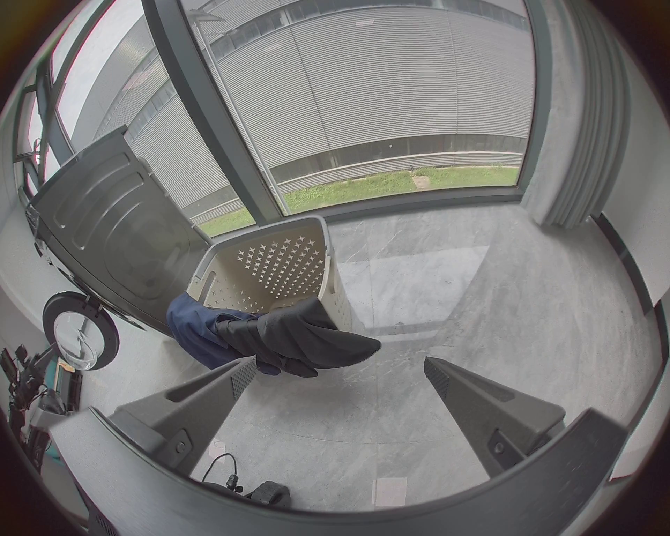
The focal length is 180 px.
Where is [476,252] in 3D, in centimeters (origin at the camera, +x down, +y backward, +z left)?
(-5.9, -62.9, -57.9)

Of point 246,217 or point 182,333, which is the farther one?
point 246,217

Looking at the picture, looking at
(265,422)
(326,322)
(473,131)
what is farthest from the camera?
(473,131)

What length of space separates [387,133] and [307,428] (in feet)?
3.72

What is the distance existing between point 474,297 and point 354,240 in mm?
552

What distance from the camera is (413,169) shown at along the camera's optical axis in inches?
31.13

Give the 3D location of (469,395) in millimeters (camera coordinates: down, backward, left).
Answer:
(56, -57, -59)

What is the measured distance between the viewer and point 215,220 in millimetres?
1059

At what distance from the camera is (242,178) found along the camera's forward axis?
694 millimetres

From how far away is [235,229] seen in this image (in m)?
1.11

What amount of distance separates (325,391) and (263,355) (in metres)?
0.27

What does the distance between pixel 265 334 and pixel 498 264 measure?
824 mm

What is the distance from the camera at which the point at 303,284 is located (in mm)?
640

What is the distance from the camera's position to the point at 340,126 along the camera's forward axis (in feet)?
2.15

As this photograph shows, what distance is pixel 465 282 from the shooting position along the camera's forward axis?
573mm

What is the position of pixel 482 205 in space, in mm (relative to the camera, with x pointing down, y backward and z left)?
(-329, -777, -789)

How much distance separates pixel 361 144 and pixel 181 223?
2.649ft

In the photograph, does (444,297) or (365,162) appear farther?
(365,162)

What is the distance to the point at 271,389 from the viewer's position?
51.6 cm

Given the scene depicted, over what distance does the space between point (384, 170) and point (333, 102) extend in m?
0.39

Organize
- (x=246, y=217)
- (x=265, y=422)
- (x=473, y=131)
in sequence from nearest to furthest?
(x=265, y=422) → (x=473, y=131) → (x=246, y=217)

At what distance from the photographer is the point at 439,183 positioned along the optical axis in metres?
0.83

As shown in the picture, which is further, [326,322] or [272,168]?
[272,168]
